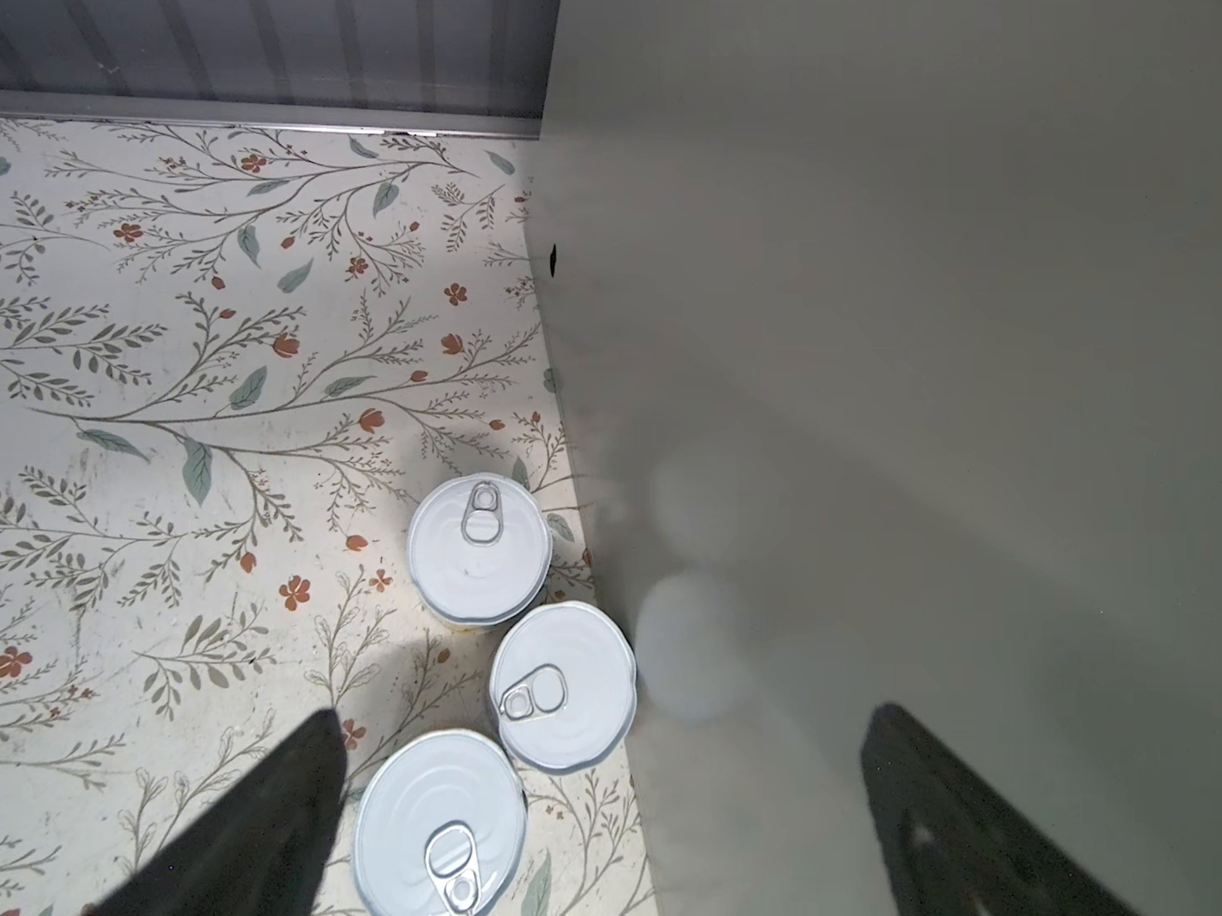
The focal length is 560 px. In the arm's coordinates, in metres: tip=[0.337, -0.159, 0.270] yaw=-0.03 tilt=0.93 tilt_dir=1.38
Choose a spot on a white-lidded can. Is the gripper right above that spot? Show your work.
White-lidded can: pixel (563, 676)
Where the gripper would land: (510, 718)
Offset right in the image ≈ 0.025 m
Offset up in the image ≈ 0.018 m
Image right, in the arm's axes = (cos(yaw), sin(yaw)) = (cos(-0.03), sin(-0.03)) = (1.000, -0.030)
Image up, in the arm's axes = (-sin(yaw), cos(yaw)) = (0.030, 1.000)
Move = offset right × image right + offset up × image up = 0.025 × (1.000, -0.030) + 0.018 × (0.030, 1.000) = (0.026, 0.017) m
Goal = tip + move = (0.337, -0.159) + (0.026, 0.017) = (0.363, -0.142) m
Length of the move = √(0.026² + 0.017²) = 0.031 m
Lined up (within 0.02 m)? 0.031 ≥ 0.02, so no
